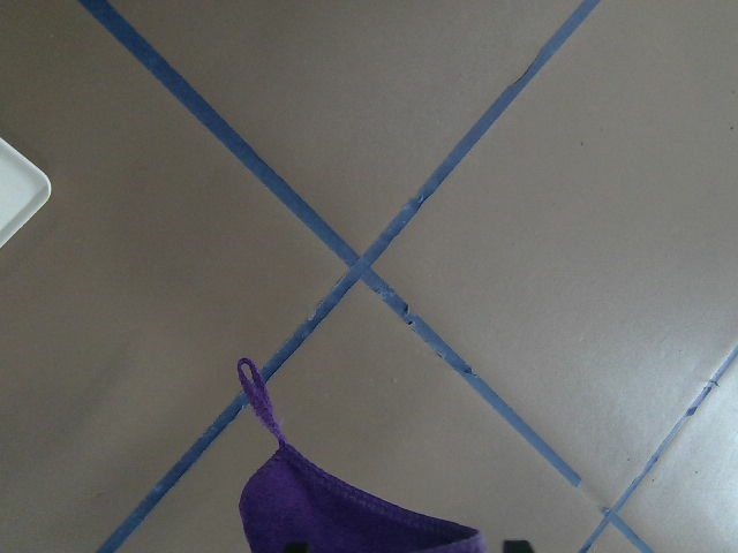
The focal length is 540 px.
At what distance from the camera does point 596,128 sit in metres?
0.41

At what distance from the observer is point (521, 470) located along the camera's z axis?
0.47m

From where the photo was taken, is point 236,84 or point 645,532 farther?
point 645,532

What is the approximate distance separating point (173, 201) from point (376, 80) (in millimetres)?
140

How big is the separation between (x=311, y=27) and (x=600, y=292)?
31.3 centimetres

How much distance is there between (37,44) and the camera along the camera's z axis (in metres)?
0.25

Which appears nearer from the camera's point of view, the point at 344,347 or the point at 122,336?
the point at 122,336

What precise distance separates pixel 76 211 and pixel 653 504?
0.60 metres

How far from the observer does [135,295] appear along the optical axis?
296 millimetres

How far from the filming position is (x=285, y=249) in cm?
32.6

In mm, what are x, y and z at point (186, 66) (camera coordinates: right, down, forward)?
(-96, -112, 280)

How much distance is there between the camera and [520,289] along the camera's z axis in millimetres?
415

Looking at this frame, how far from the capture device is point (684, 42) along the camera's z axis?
42.5cm

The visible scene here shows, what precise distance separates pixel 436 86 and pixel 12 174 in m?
0.24

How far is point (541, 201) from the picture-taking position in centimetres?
40.2

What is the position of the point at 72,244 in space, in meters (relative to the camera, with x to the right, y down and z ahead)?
(-0.154, -0.018, 0.277)

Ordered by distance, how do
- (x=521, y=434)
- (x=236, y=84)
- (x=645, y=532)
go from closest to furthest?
(x=236, y=84) → (x=521, y=434) → (x=645, y=532)

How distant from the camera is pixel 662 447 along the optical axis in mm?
547

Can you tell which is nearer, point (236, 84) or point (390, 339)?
point (236, 84)

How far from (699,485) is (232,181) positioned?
0.60 metres

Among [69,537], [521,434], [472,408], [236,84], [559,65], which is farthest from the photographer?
[521,434]

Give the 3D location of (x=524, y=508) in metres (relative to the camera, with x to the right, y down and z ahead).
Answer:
(0.138, 0.204, 0.478)

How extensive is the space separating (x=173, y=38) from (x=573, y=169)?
0.956ft
